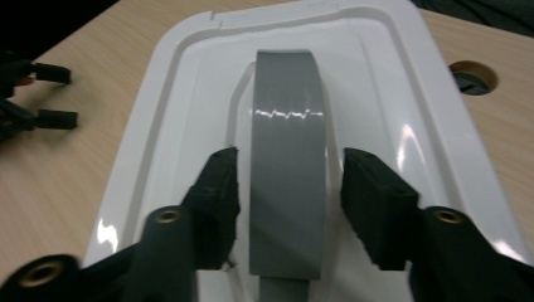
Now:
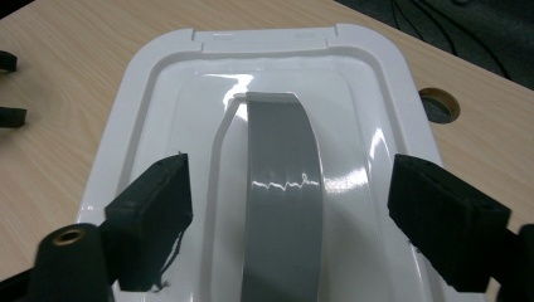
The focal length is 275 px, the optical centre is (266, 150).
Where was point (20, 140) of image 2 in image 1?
[73, 139]
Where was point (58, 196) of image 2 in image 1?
[104, 186]
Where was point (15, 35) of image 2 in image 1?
[70, 55]
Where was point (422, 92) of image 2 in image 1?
[454, 66]
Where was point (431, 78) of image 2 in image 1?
[463, 51]
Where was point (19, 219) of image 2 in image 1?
[72, 206]
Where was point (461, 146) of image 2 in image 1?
[502, 116]
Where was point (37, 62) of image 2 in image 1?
[86, 74]
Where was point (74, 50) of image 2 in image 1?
[117, 61]
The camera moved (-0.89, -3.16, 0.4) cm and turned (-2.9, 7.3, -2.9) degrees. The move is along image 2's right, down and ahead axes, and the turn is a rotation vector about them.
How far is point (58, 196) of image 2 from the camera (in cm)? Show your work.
Same point in image 1: (104, 186)
Lens distortion: small
Corrected for the turn = (104, 186) rotated by (2.9, -7.3, 2.9) degrees = (52, 165)
Disparity in y = 165 − 196 = -31 px
Pixels from centre = 165 − 150 = 15 px
Depth = (focal length × move down − pixels from centre × move ahead) / disparity = (275 × (-3.16) − 15 × 0.4) / (-31) = (-869 − 6) / (-31) = -875 / (-31) = 28.2 cm
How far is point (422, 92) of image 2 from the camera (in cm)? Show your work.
Same point in image 1: (454, 66)
Lens distortion: small
Corrected for the turn = (454, 66) rotated by (2.9, -7.3, 2.9) degrees = (413, 66)
Disparity in y = 66 − 92 = -26 px
Pixels from centre = 66 − 150 = -84 px
Depth = (focal length × move down − pixels from centre × move ahead) / disparity = (275 × (-3.16) − (-84) × 0.4) / (-26) = (-869 − (-33.6)) / (-26) = -835.4 / (-26) = 32.1 cm
